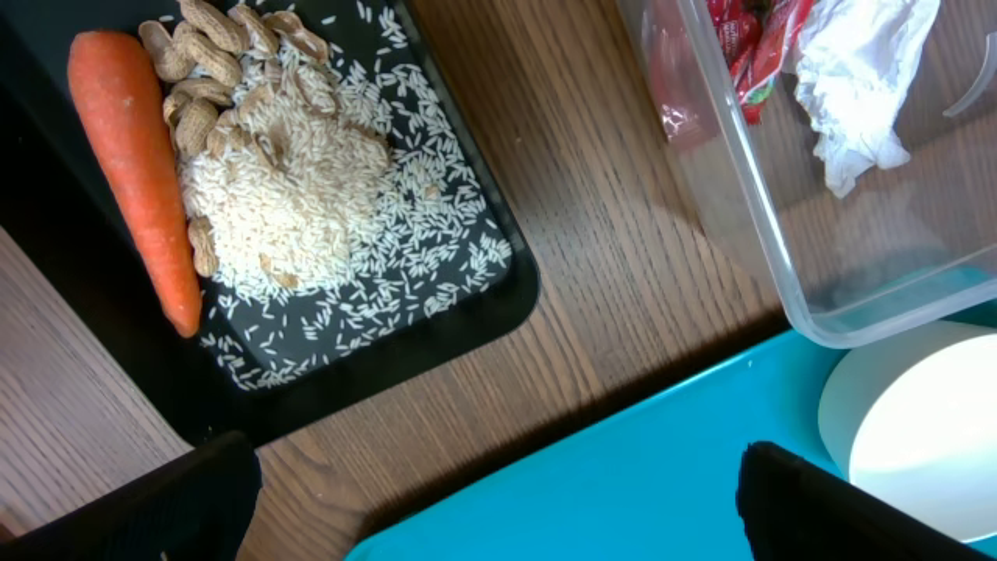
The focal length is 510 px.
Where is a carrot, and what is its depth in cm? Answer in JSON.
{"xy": [116, 92], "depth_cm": 19.9}
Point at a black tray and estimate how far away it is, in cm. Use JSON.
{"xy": [59, 217], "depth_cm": 22.4}
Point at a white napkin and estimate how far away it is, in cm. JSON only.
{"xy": [863, 36], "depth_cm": 20.3}
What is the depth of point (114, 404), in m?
0.277
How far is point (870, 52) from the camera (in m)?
0.205
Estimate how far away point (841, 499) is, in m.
0.070
